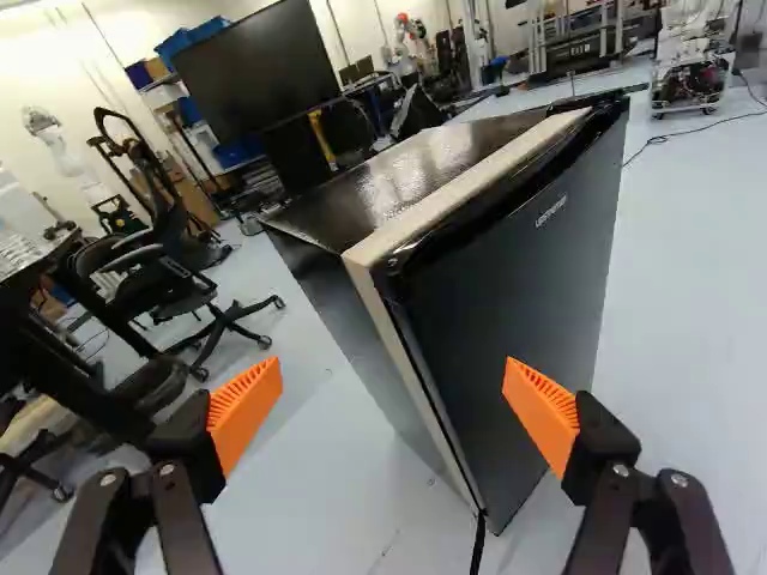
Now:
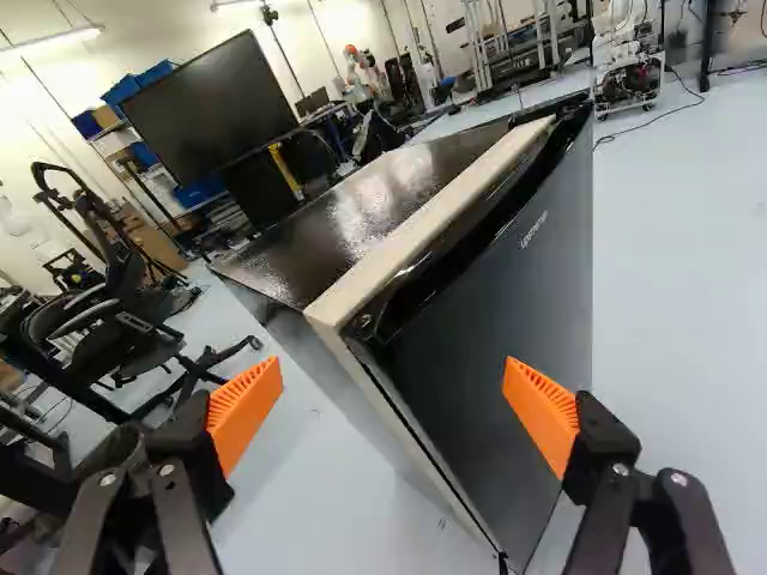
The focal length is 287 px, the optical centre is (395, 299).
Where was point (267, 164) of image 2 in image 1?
[306, 131]
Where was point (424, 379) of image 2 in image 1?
[433, 322]
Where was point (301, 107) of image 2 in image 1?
[345, 74]
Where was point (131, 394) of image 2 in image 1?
[164, 335]
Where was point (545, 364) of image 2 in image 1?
[546, 343]
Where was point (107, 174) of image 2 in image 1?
[153, 126]
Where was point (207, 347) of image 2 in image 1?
[235, 301]
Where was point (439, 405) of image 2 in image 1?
[442, 349]
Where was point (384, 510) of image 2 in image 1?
[380, 463]
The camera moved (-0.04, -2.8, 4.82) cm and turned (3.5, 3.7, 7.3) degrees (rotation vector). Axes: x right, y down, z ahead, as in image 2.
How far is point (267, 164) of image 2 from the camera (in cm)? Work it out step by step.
Match in image 1: (306, 131)
Lens distortion: small
Without the rotation = (306, 131) rotated by (-3.5, -3.7, -7.3) degrees = (269, 164)
Disparity in x = 269 - 267 = 2 px, too small to triangulate
Depth ~ 324.1 cm
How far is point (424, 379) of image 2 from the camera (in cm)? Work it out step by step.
Match in image 1: (433, 322)
Lens distortion: small
Without the rotation = (433, 322) rotated by (-3.5, -3.7, -7.3) degrees = (418, 336)
Disparity in y = 336 - 379 = -43 px
Pixels from centre = 336 - 299 = 37 px
Depth = (focal length * move down - pixels from centre * move ahead) / disparity = (287 * (-2.8) - 37 * 4.82) / (-43) = (-803.6 - 178.34) / (-43) = -981.94 / (-43) = 22.8 cm
